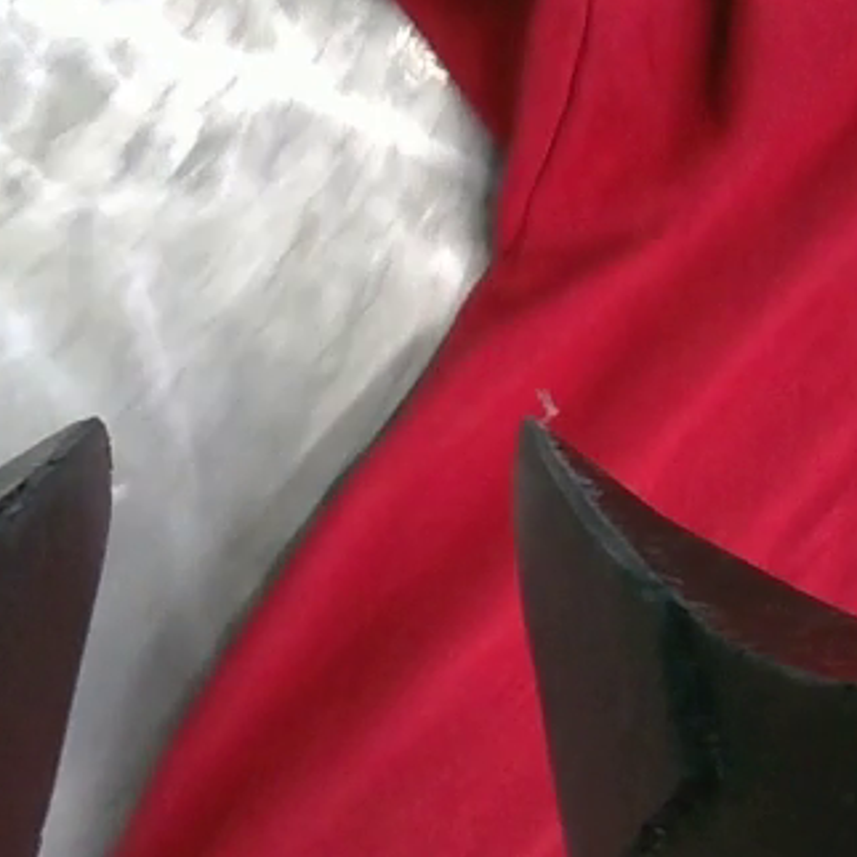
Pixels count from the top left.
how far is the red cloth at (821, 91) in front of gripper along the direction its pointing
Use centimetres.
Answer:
8 cm
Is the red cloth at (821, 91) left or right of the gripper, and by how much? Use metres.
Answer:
Right by 0.10 m
